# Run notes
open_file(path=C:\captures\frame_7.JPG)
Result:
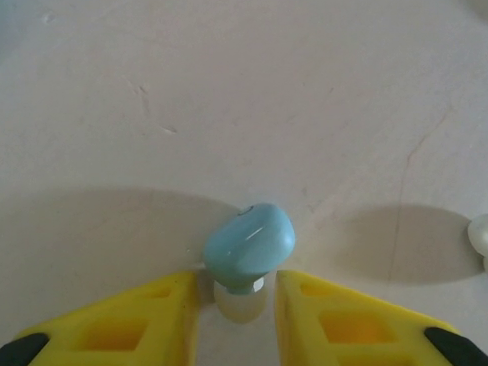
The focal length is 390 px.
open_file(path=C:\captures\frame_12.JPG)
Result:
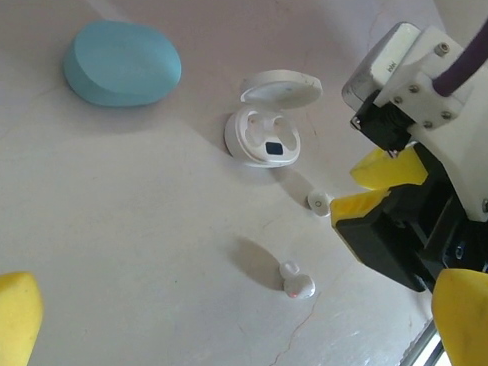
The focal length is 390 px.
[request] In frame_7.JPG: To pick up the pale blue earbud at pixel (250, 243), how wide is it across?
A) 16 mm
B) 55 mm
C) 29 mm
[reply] A
